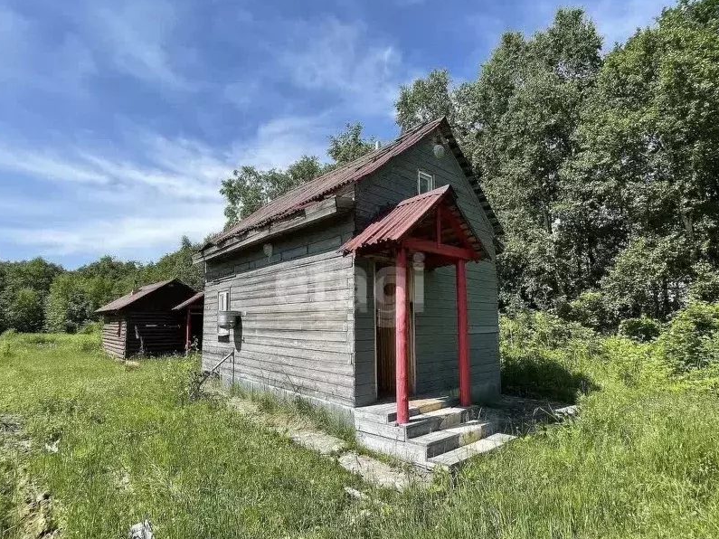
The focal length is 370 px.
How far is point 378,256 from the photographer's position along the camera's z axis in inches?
274

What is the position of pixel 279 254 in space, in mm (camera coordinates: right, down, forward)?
(-1896, -327, 8636)

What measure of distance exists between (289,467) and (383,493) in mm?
1346

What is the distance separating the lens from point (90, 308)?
41.5m

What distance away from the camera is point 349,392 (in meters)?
6.45

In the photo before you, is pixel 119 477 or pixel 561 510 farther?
pixel 119 477

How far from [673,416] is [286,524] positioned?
6.09m

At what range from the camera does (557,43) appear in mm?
21094

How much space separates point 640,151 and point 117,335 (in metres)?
28.1

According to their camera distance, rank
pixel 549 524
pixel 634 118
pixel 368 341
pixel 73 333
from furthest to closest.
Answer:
pixel 73 333 → pixel 634 118 → pixel 368 341 → pixel 549 524

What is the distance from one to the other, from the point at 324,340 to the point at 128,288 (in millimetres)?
47523

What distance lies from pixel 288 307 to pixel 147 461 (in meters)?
3.98

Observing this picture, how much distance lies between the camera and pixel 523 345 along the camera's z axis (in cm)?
1529

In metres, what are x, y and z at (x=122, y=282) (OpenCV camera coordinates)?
(-30.94, 1.83, 46.97)

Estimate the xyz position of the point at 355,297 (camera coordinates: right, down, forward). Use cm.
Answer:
(-8, 52, 664)

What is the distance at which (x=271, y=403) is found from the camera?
8.07 m

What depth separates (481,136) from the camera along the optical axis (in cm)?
2333

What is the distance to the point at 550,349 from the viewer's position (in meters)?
14.5

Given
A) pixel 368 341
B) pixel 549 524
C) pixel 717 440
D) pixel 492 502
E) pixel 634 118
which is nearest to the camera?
pixel 549 524

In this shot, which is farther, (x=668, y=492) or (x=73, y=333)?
(x=73, y=333)

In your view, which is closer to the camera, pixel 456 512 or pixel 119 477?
pixel 456 512

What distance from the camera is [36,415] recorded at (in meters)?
7.50

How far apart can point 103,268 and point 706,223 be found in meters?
76.2
